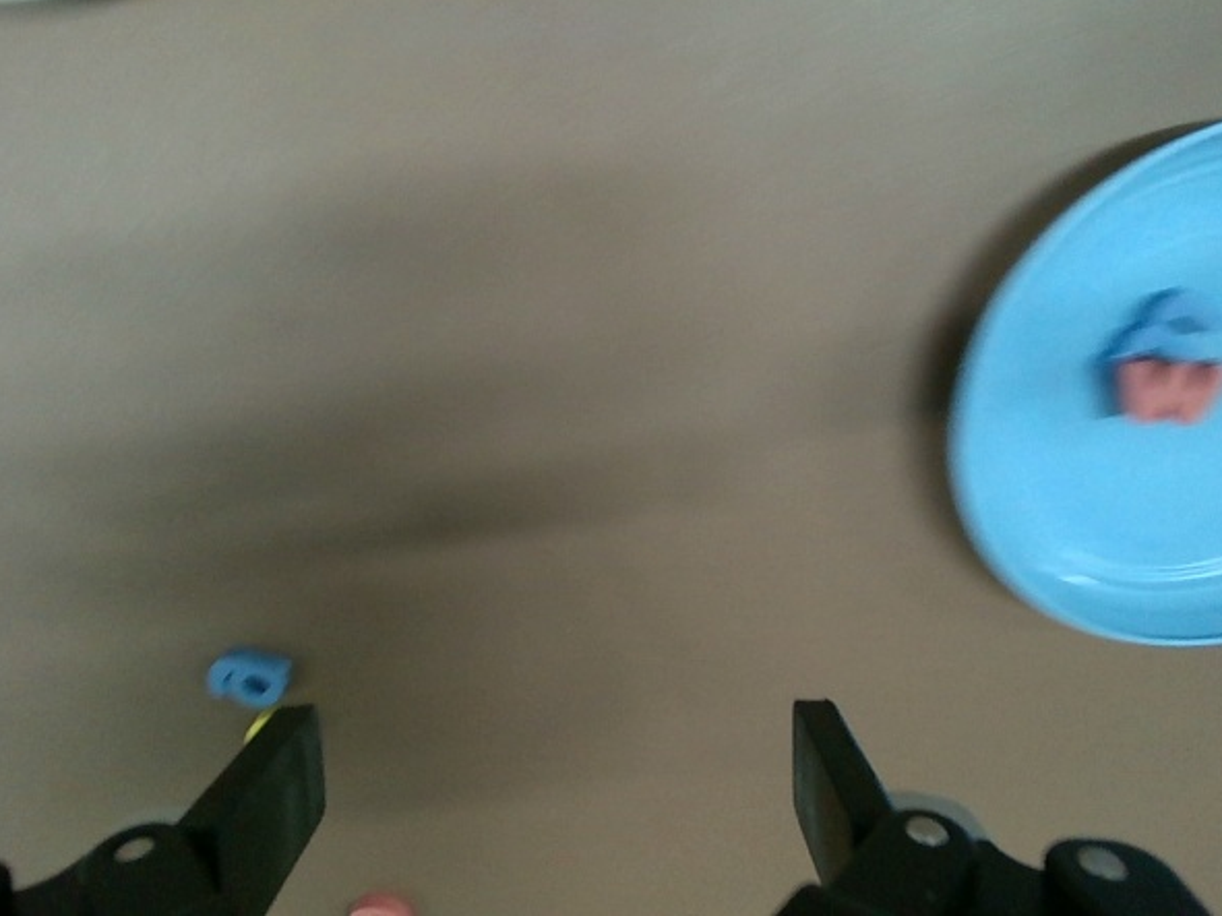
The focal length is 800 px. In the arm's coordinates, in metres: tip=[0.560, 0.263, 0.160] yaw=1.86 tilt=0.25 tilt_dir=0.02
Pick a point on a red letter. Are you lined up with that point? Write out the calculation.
Red letter: at (1169, 369)
Where the gripper would land: (608, 429)
Offset right in the picture ≈ 0.199 m
Offset up in the picture ≈ 0.031 m
Picture right, in the arm's axes = (cos(yaw), sin(yaw)) = (cos(1.86), sin(1.86)) = (-0.285, 0.958)
Picture up, in the arm's axes = (-sin(yaw), cos(yaw)) = (-0.958, -0.285)
Move = offset right · picture right + offset up · picture up = 0.199 · (-0.285, 0.958) + 0.031 · (-0.958, -0.285) = (-0.086, 0.182) m
Target = tip + move = (0.560, 0.263) + (-0.086, 0.182) = (0.474, 0.445) m
Length of the move = √((-0.086)² + 0.182²) = 0.201 m
Lined up (within 0.02 m)? 0.201 ≥ 0.02, so no
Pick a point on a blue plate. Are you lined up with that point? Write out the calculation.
Blue plate: at (1061, 484)
Where the gripper would land: (608, 429)
Offset right in the picture ≈ 0.176 m
Offset up in the picture ≈ -0.020 m
Picture right, in the arm's axes = (cos(yaw), sin(yaw)) = (cos(1.86), sin(1.86)) = (-0.285, 0.958)
Picture up, in the arm's axes = (-sin(yaw), cos(yaw)) = (-0.958, -0.285)
Move = offset right · picture right + offset up · picture up = 0.176 · (-0.285, 0.958) + (-0.020) · (-0.958, -0.285) = (-0.031, 0.174) m
Target = tip + move = (0.560, 0.263) + (-0.031, 0.174) = (0.529, 0.437) m
Length of the move = √((-0.031)² + 0.174²) = 0.177 m
Lined up (within 0.02 m)? 0.177 ≥ 0.02, so no
